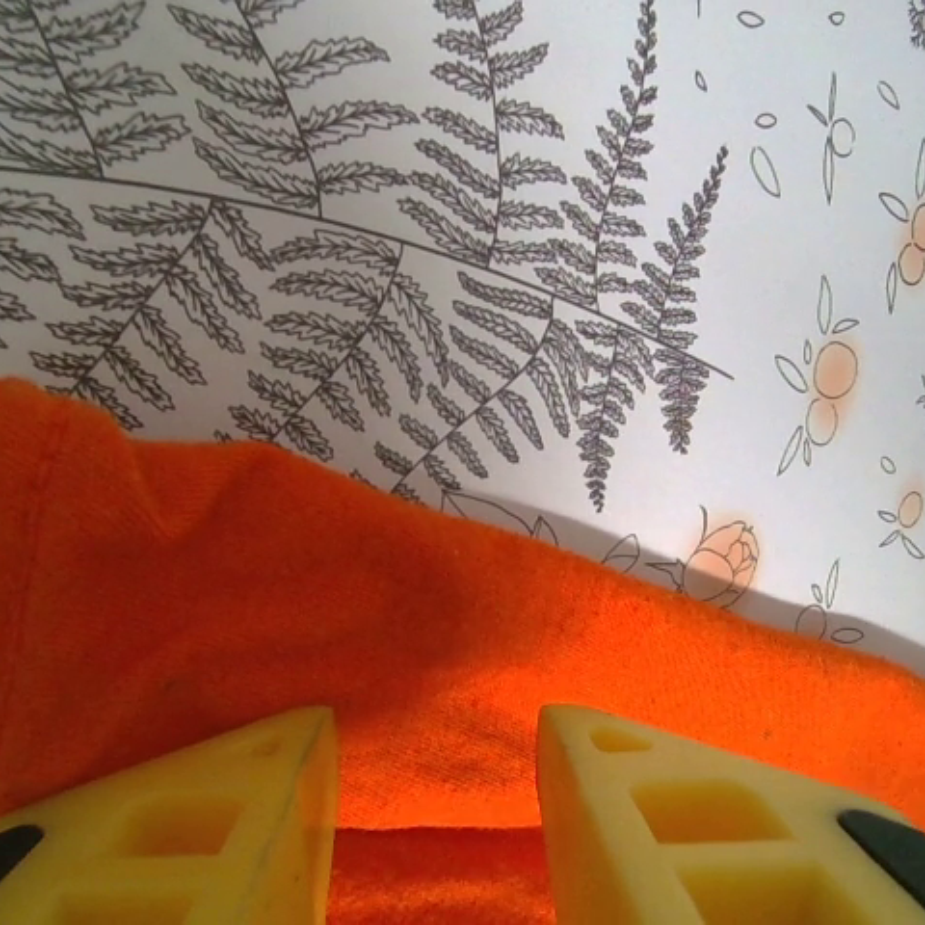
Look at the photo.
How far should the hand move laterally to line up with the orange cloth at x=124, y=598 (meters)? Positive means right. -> -0.034
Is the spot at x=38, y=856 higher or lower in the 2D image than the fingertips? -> lower
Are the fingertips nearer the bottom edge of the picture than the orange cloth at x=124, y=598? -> yes
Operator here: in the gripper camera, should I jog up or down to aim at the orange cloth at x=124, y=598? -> up
